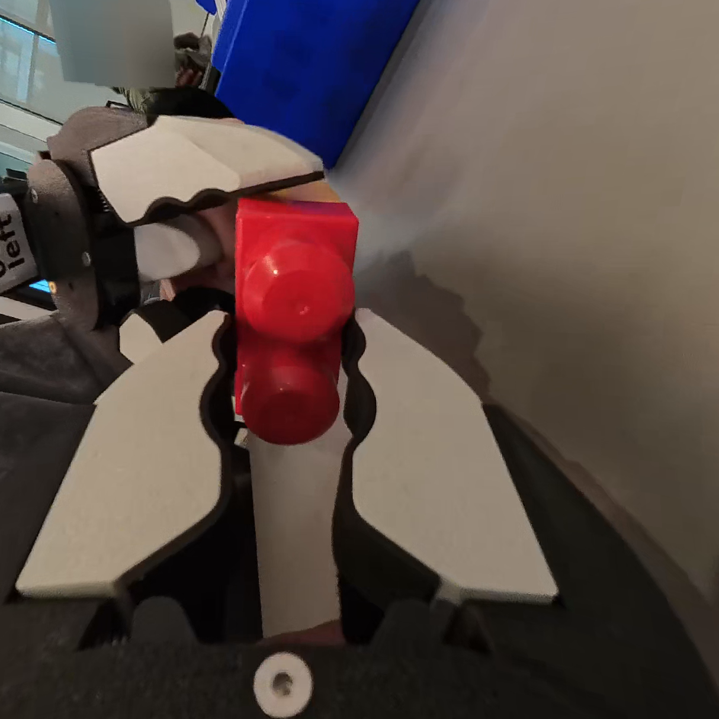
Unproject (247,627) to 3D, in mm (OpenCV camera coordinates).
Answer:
(-71, 162, 282)

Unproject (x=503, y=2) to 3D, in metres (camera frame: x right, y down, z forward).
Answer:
(0.064, -0.167, 0.234)

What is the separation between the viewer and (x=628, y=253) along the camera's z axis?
0.149m

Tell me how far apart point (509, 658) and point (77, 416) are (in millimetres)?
79

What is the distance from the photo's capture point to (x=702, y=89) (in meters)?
0.144

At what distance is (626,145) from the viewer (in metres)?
0.159

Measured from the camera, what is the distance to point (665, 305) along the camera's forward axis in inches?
5.37

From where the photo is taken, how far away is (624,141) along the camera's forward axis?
0.160 m

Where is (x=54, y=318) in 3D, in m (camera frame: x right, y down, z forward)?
(-0.297, -0.039, 0.420)

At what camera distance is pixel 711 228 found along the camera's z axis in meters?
0.132

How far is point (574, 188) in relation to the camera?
0.560ft

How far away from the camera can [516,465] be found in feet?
0.280

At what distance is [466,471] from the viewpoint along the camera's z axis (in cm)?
8.3
